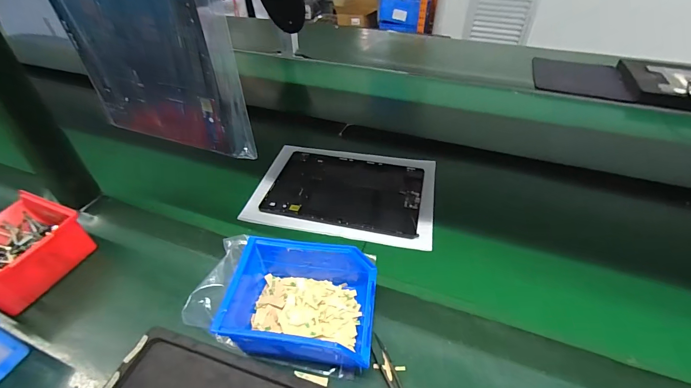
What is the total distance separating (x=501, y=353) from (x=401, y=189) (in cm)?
27.5

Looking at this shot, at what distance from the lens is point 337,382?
0.322m

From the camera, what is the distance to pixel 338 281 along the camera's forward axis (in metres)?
0.396

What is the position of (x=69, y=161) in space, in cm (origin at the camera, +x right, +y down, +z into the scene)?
(-41.2, -4.9, 50.0)

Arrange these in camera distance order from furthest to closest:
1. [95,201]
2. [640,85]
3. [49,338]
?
[640,85], [95,201], [49,338]

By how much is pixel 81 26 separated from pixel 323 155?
15.26 inches

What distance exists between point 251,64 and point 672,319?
107.9cm

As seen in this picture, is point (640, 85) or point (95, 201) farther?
point (640, 85)

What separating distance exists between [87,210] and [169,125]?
0.304 m

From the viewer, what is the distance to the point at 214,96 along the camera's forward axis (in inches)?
11.81

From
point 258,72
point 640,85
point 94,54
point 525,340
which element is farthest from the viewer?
point 258,72

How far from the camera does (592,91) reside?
80.9 cm

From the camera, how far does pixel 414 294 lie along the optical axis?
406 mm

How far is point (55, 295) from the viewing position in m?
0.429

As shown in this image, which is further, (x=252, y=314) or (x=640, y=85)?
(x=640, y=85)

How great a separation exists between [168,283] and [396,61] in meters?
1.068

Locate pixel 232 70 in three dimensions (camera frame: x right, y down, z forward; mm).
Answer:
(-96, -104, 283)

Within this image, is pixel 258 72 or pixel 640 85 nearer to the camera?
pixel 640 85

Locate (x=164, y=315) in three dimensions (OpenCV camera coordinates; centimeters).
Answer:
(-21.3, 14.3, 39.4)

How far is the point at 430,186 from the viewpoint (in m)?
0.550

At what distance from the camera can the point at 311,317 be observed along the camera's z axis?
1.165 feet

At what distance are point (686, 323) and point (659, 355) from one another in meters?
0.061

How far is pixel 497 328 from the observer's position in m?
0.363
